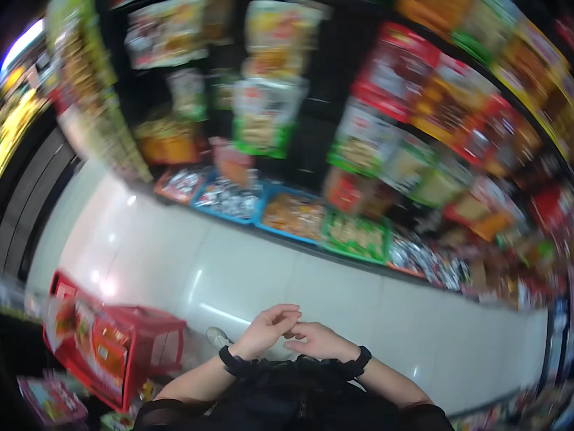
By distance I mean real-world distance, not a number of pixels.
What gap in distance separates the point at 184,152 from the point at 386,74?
3.235 ft

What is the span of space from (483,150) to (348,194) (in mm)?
585

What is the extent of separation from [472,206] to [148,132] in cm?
144.2

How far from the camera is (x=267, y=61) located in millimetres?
466

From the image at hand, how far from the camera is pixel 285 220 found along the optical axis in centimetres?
119.5

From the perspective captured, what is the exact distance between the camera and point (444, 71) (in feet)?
1.115

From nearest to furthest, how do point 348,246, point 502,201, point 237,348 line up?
point 237,348, point 502,201, point 348,246

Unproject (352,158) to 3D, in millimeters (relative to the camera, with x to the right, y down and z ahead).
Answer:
(214, -190, 687)

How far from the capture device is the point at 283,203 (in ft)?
4.028

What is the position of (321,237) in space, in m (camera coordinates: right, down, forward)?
(0.180, 0.116, 1.128)

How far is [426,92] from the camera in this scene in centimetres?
40.8

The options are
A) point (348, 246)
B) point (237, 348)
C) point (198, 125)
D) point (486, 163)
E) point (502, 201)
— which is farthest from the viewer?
point (348, 246)

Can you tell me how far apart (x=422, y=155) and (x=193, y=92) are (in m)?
0.797

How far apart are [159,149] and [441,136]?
115.7cm

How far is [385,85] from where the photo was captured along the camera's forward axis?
1.449ft

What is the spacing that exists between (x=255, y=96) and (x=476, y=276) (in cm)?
166.1

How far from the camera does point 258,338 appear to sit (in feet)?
1.021

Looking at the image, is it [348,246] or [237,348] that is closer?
[237,348]

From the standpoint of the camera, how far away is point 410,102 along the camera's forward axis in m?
0.438

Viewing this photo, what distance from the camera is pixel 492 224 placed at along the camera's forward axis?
0.679 metres

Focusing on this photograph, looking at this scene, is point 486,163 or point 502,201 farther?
point 502,201

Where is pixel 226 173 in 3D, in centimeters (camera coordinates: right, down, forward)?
(-27.3, -18.8, 95.5)

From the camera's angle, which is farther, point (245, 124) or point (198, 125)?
point (198, 125)
